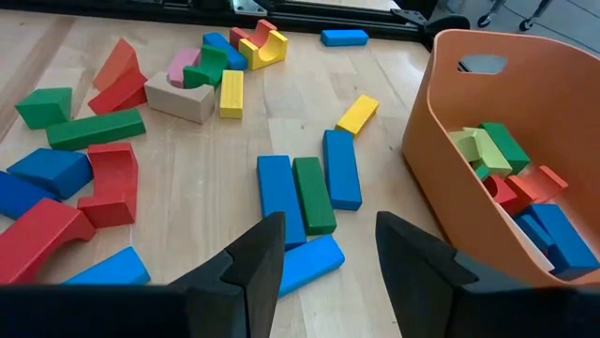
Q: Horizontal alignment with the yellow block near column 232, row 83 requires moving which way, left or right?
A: left
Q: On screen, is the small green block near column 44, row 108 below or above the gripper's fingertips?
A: above
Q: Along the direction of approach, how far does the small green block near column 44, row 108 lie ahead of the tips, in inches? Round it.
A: 7in
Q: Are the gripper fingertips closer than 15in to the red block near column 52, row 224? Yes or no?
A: yes
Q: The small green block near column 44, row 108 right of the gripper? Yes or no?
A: no
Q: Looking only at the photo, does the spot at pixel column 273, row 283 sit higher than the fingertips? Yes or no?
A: no
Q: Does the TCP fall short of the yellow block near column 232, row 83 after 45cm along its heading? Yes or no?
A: no
